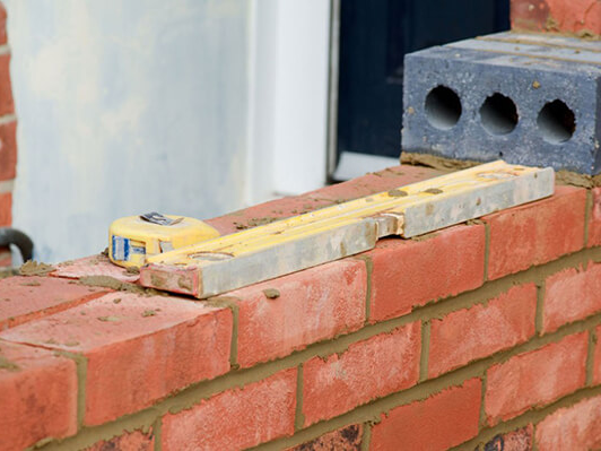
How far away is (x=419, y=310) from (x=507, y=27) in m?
1.95

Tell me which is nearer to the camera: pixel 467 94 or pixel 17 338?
pixel 17 338

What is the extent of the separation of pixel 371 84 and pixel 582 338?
6.19 ft

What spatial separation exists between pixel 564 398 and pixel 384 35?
75.8 inches

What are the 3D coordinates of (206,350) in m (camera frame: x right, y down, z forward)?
(-0.13, 0.17, 1.98)

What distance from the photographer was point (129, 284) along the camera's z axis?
6.98ft

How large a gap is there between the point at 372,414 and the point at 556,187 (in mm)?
694

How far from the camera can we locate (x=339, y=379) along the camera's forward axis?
7.34ft

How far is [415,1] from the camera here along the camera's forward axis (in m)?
4.38

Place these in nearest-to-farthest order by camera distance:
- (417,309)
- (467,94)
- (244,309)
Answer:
(244,309)
(417,309)
(467,94)

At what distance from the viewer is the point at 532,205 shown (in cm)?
263

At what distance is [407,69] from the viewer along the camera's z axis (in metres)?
2.96

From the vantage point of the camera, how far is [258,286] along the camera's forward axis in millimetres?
2098

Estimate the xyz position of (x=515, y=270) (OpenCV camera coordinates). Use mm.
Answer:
(387, 81, 2613)

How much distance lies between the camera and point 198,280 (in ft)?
6.63

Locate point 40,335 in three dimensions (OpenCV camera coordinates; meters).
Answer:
(-0.34, 0.14, 1.88)

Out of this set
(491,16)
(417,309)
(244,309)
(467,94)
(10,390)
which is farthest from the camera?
(491,16)

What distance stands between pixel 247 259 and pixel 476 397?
653mm

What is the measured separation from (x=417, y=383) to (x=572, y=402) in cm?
56

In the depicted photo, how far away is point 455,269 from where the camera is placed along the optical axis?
8.05 ft

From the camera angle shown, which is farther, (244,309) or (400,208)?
(400,208)

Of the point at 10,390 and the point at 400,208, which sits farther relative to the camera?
the point at 400,208

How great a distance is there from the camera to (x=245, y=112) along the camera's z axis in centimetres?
461
